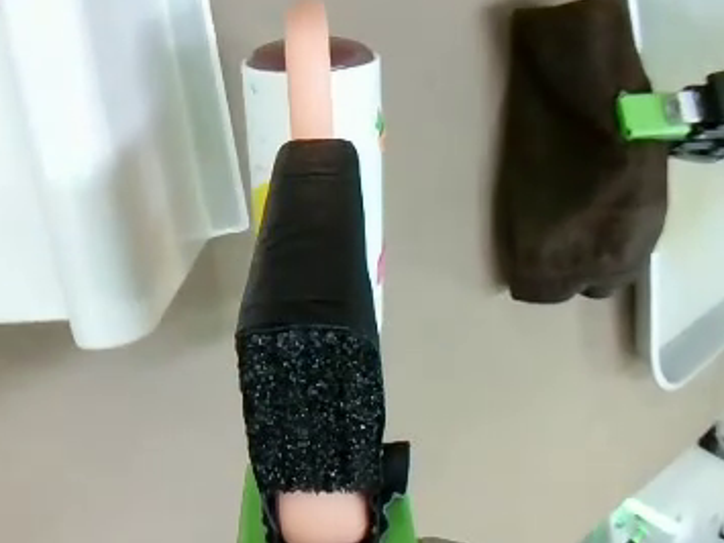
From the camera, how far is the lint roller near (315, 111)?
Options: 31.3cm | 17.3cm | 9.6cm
17.3cm
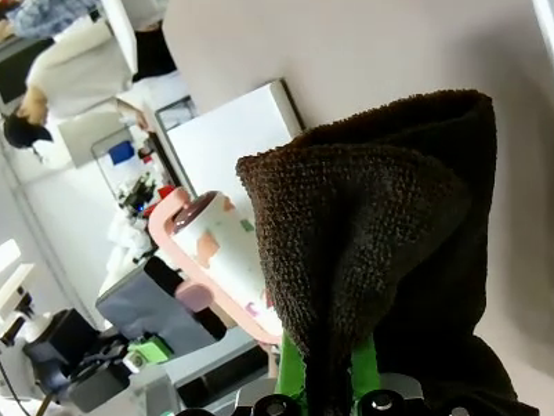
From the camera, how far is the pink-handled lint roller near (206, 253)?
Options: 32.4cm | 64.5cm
32.4cm
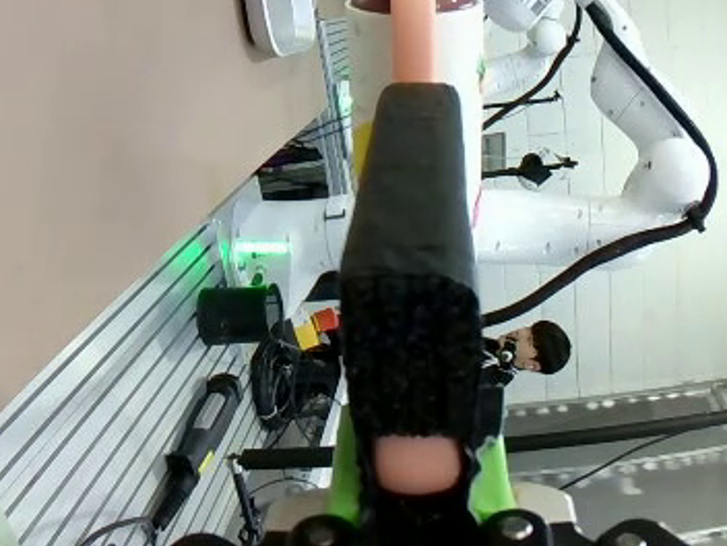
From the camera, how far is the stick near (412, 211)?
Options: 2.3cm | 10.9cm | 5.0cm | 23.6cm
10.9cm
